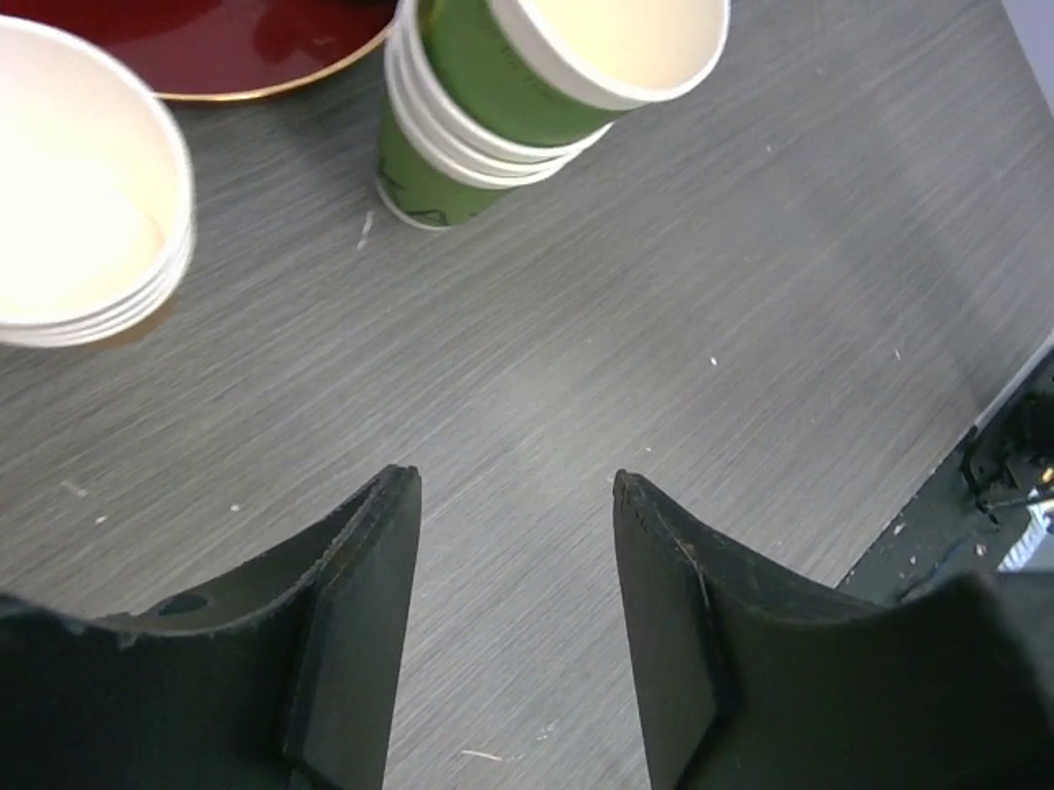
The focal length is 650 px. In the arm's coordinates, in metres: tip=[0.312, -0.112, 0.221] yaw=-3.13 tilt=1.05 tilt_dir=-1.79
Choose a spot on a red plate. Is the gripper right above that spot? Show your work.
Red plate: at (200, 50)
Where the gripper would land: (368, 481)
Gap right in the image: about -0.093 m
Gap up in the image: about 0.214 m
Image right, in the arm's axes = (cos(yaw), sin(yaw)) = (cos(-3.13), sin(-3.13)) = (-1.000, -0.012)
Image up, in the arm's axes = (-sin(yaw), cos(yaw)) = (0.012, -1.000)
Move = gap right * image right + gap up * image up = -0.093 * (-1.000, -0.012) + 0.214 * (0.012, -1.000) = (0.096, -0.213) m
New position = tip + move = (0.312, -0.112) + (0.096, -0.213) = (0.408, -0.325) m
Length of the move = sqrt(0.096^2 + (-0.213)^2) = 0.234 m
Lined up (within 0.02 m)? 0.234 >= 0.02, so no
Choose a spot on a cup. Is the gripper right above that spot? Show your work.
Cup: at (96, 185)
Where the gripper would land: (368, 481)
Gap right in the image: about -0.116 m
Gap up in the image: about 0.108 m
Image right, in the arm's axes = (cos(yaw), sin(yaw)) = (cos(-3.13), sin(-3.13)) = (-1.000, -0.012)
Image up, in the arm's axes = (-sin(yaw), cos(yaw)) = (0.012, -1.000)
Move = gap right * image right + gap up * image up = -0.116 * (-1.000, -0.012) + 0.108 * (0.012, -1.000) = (0.117, -0.107) m
New position = tip + move = (0.312, -0.112) + (0.117, -0.107) = (0.429, -0.219) m
Length of the move = sqrt(0.117^2 + (-0.107)^2) = 0.159 m
Lined up (within 0.02 m)? 0.159 >= 0.02, so no
